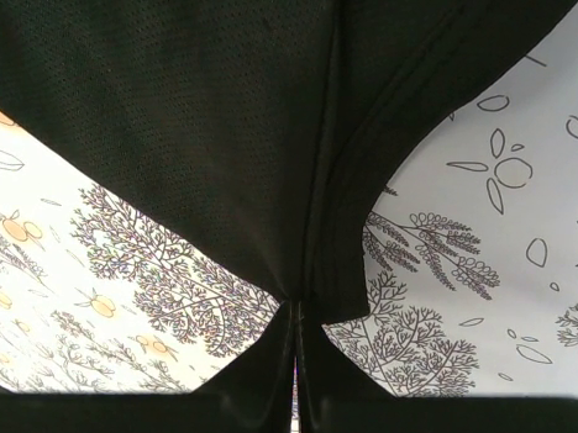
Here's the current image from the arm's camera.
Query: Which is closest to the camera between the point at 320,381 and the point at 516,154?
Result: the point at 320,381
Query: What's the as-the-crow-flies distance from the point at 1,290 to the point at 516,205? Use millimeters.
Result: ~232 millimeters
Query: Find the depth of the point at 516,205. Use millimeters.
Result: ~117 millimeters
Query: How far apart are the point at 337,70 and the point at 320,381 in real space, point to point? Use millimeters.
Result: ~67 millimeters
Query: What's the distance to the point at 224,40 from the camera position? Use millimeters.
Result: ~112 millimeters
Query: What's the range from the camera to the point at 337,70? Use millimeters.
Result: ~109 millimeters
Query: From the point at 399,241, how far is the point at 516,154? Use millimeters.
Result: ~39 millimeters
